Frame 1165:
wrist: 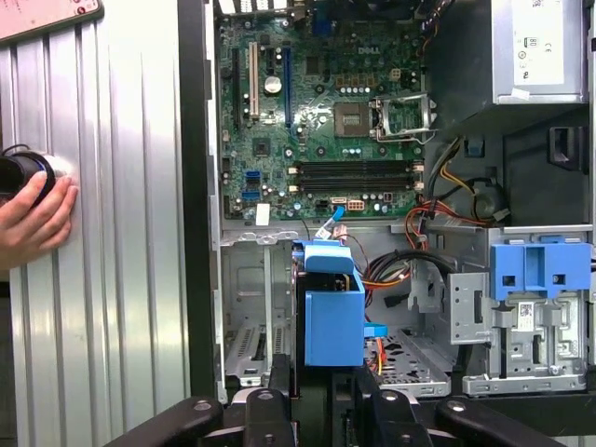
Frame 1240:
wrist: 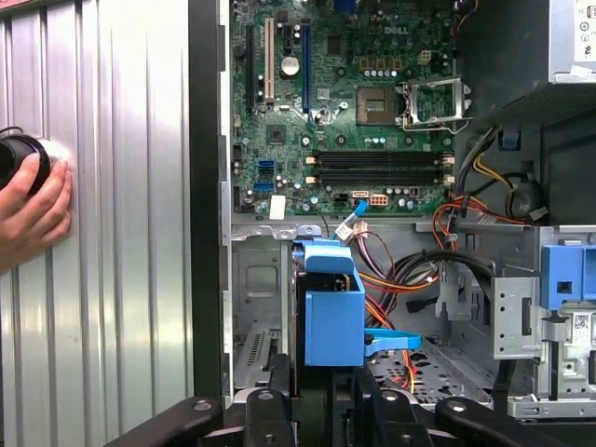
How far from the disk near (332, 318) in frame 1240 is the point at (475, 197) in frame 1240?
14 inches

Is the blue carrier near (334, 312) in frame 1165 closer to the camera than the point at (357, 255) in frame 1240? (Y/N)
Y

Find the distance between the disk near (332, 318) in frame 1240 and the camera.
5 inches

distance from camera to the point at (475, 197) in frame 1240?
16 inches

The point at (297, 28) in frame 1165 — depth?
17 inches

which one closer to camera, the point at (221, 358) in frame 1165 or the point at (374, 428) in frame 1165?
The point at (374, 428) in frame 1165

